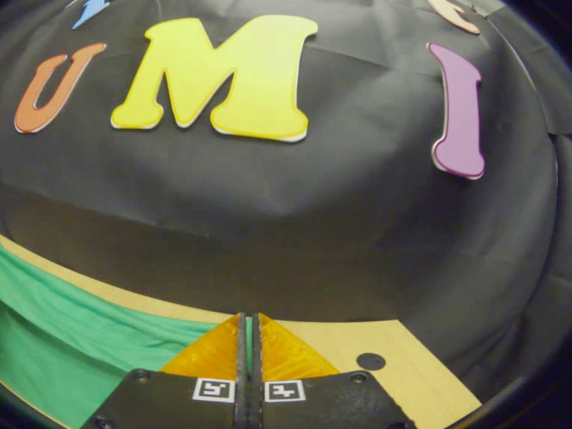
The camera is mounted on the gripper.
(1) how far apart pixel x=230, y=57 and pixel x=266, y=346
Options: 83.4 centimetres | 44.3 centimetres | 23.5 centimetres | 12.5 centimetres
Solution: 44.3 centimetres
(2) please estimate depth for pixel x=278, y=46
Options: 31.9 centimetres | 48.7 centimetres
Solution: 31.9 centimetres
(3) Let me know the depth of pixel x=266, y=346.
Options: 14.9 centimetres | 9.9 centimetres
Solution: 9.9 centimetres
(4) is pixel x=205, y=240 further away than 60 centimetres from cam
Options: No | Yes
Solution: No
